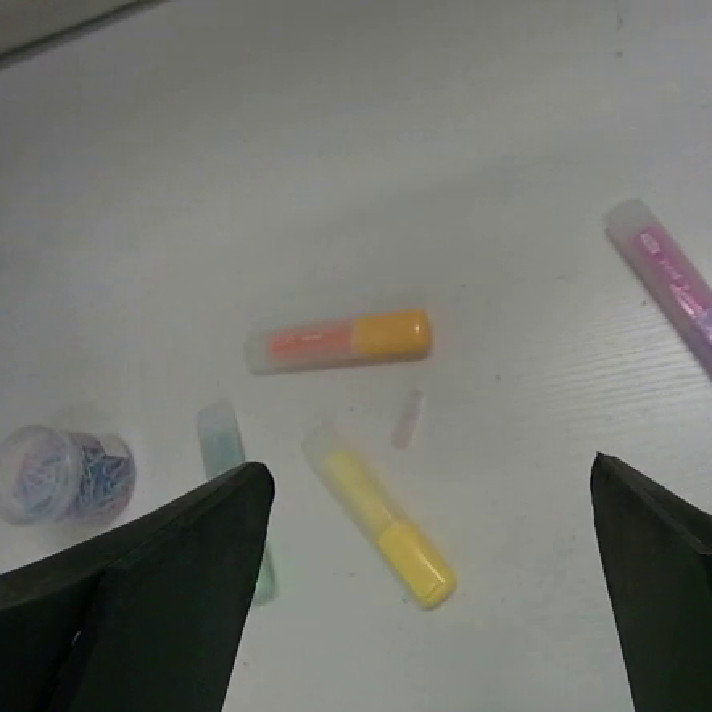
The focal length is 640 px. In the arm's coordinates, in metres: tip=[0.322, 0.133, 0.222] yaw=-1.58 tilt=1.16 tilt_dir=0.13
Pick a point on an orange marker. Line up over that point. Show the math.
Orange marker: at (345, 342)
Where the gripper would land: (556, 522)
Gap right in the image ≈ -0.112 m
Gap up in the image ≈ 0.102 m
Image right, in the arm's axes = (cos(yaw), sin(yaw)) = (cos(-1.58), sin(-1.58)) = (-0.009, -1.000)
Image up, in the arm's axes = (-sin(yaw), cos(yaw)) = (1.000, -0.009)
Move = gap right * image right + gap up * image up = -0.112 * (-0.009, -1.000) + 0.102 * (1.000, -0.009) = (0.103, 0.111) m
Target = tip + move = (0.322, 0.133) + (0.103, 0.111) = (0.425, 0.244) m
Distance to move = sqrt(0.103^2 + 0.111^2) = 0.151 m
Lined up to begin with (within 0.02 m)? 0.151 >= 0.02, so no
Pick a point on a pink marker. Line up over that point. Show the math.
Pink marker: at (688, 298)
Where the gripper would land: (556, 522)
Gap right in the image ≈ 0.075 m
Gap up in the image ≈ 0.107 m
Image right, in the arm's axes = (cos(yaw), sin(yaw)) = (cos(-1.58), sin(-1.58)) = (-0.009, -1.000)
Image up, in the arm's axes = (-sin(yaw), cos(yaw)) = (1.000, -0.009)
Move = gap right * image right + gap up * image up = 0.075 * (-0.009, -1.000) + 0.107 * (1.000, -0.009) = (0.106, -0.076) m
Target = tip + move = (0.322, 0.133) + (0.106, -0.076) = (0.428, 0.057) m
Distance to move = sqrt(0.106^2 + (-0.076)^2) = 0.130 m
Lined up to begin with (within 0.02 m)? 0.130 >= 0.02, so no
